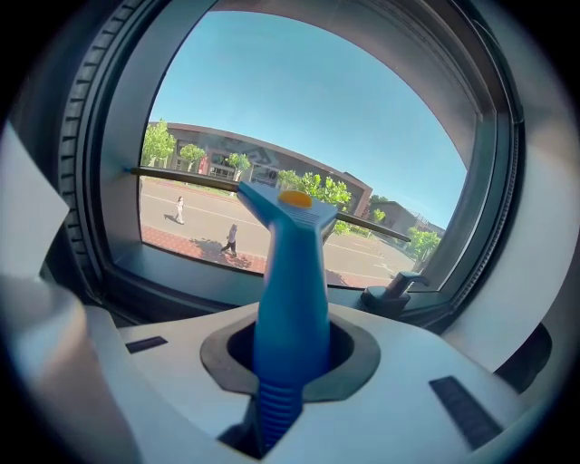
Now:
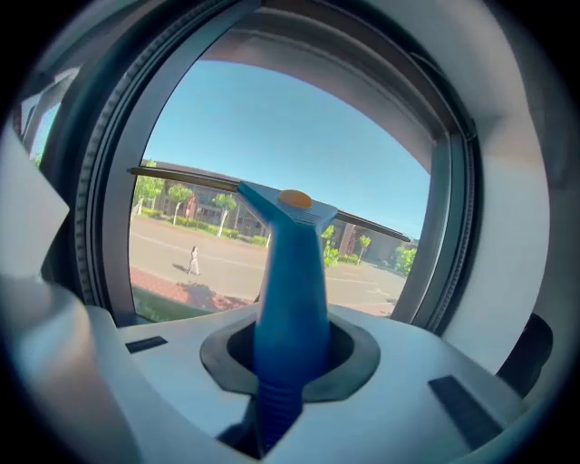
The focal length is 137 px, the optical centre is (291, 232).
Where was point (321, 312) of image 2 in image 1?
on the gripper
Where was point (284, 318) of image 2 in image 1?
on the gripper
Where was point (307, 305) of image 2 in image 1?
on the gripper
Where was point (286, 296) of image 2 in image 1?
on the gripper
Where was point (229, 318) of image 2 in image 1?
on the gripper
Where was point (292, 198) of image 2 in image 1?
moved
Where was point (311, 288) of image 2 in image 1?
on the gripper
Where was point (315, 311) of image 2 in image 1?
on the gripper
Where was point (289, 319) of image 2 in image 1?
on the gripper
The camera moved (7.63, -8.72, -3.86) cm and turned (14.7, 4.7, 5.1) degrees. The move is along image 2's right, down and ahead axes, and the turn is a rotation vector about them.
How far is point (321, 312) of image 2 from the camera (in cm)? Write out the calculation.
Match in image 1: it moves with the camera, so can't triangulate
Estimated depth ≈ 6.8 cm
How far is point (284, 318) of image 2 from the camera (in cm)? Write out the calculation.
Match in image 1: it moves with the camera, so can't triangulate
Estimated depth ≈ 6.3 cm
